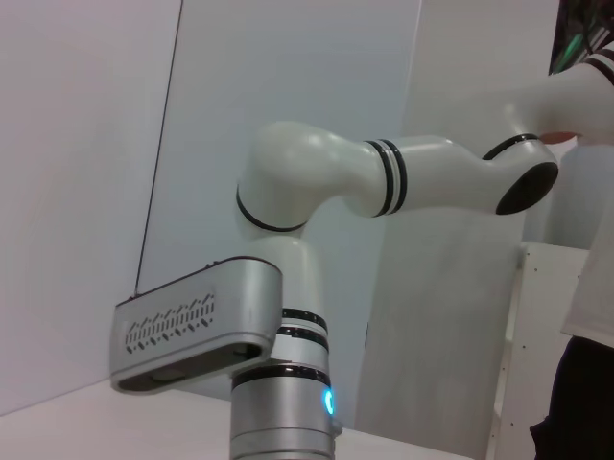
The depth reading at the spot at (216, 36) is 0.954m.
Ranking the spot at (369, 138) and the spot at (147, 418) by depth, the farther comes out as the spot at (369, 138).
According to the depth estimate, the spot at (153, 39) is 0.880m from the camera.
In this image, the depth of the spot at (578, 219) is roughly 3.090m.
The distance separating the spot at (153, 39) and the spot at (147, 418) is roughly 0.544m.
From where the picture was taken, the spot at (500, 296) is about 1.730m away.
